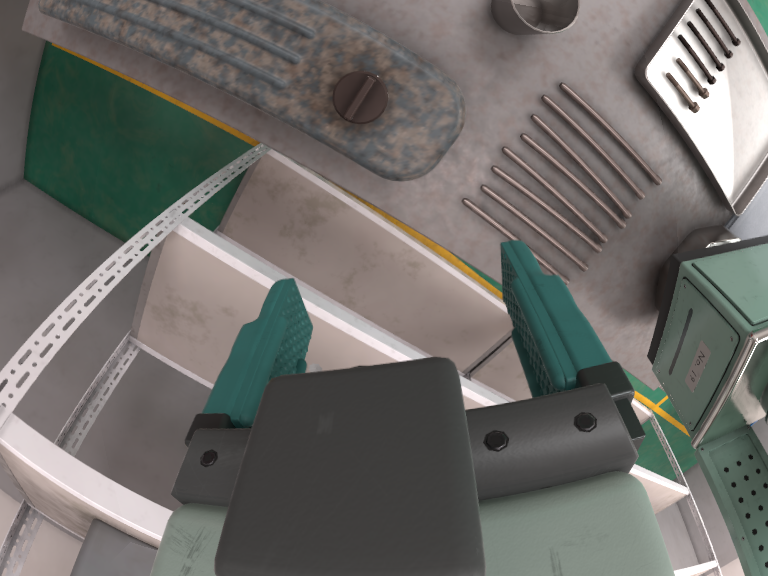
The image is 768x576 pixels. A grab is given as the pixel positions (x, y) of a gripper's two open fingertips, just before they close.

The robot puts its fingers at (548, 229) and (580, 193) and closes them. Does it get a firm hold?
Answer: No

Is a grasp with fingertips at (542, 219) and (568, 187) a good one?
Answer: Yes

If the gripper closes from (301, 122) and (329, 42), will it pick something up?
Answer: No

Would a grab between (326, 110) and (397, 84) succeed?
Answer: Yes

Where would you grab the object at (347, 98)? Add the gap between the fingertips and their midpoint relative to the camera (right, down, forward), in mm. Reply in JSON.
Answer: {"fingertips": [[334, 68], [385, 125]], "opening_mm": 70, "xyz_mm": [-21, -168, 301]}

